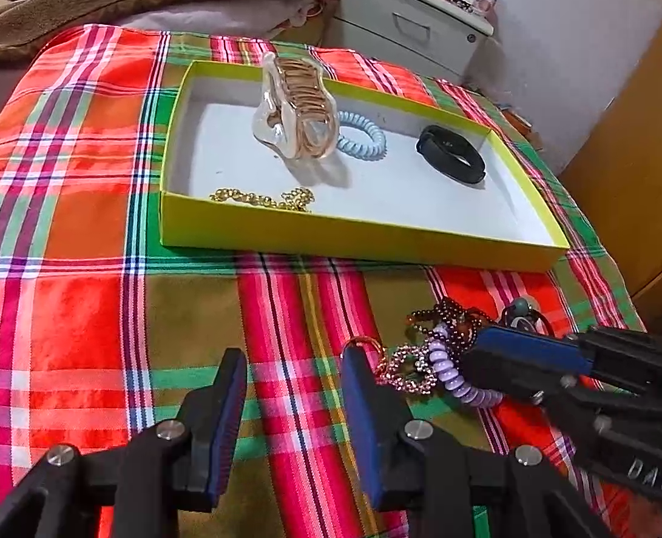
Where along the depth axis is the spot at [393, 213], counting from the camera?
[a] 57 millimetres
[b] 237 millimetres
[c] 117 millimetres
[b] 237 millimetres
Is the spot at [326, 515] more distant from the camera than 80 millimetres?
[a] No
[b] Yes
[b] Yes
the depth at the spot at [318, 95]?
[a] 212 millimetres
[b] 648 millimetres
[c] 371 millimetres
[a] 212 millimetres
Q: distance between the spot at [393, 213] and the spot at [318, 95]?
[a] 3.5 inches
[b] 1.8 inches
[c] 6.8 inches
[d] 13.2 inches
[a] 3.5 inches
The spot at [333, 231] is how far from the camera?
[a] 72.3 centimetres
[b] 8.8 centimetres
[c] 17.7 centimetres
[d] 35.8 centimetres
[c] 17.7 centimetres
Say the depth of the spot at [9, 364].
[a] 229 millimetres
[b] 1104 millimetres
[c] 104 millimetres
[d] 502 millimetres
[c] 104 millimetres
